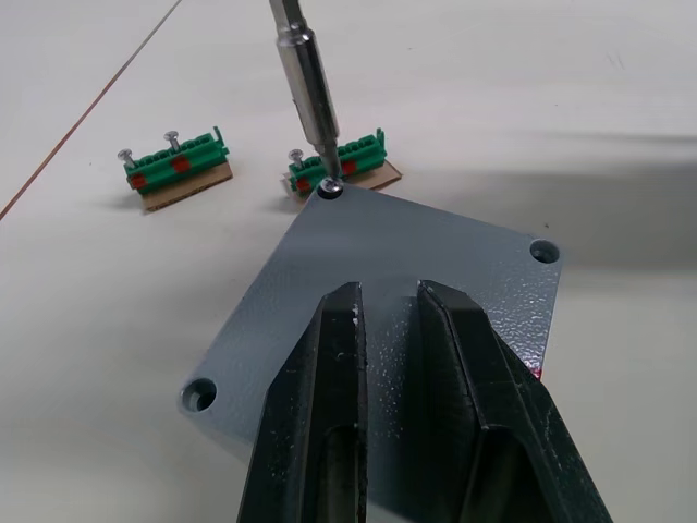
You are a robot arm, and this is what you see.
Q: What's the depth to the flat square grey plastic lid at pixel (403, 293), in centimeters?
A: 10.5 centimeters
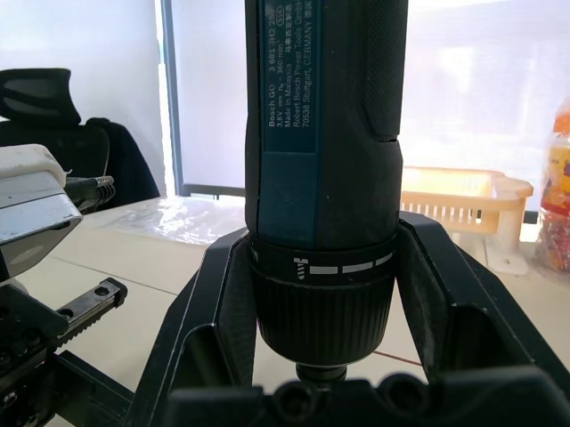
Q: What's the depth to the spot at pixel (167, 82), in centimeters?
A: 99.8 centimeters
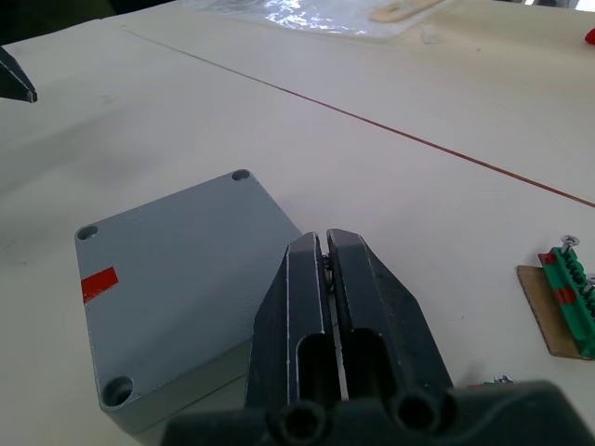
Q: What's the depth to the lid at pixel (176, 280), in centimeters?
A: 10.9 centimeters
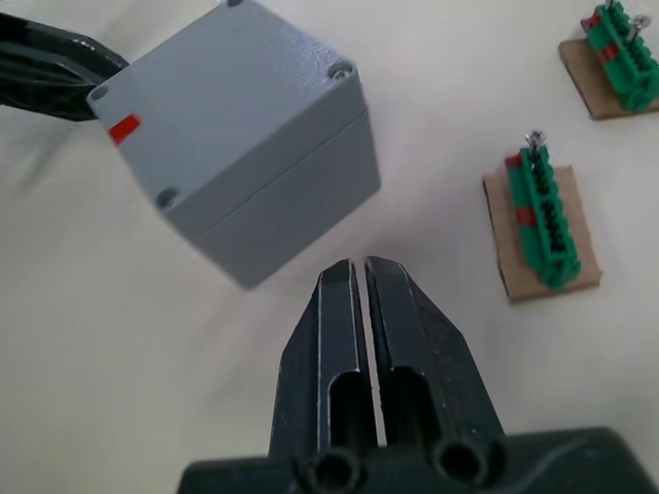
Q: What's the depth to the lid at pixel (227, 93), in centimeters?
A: 11.9 centimeters
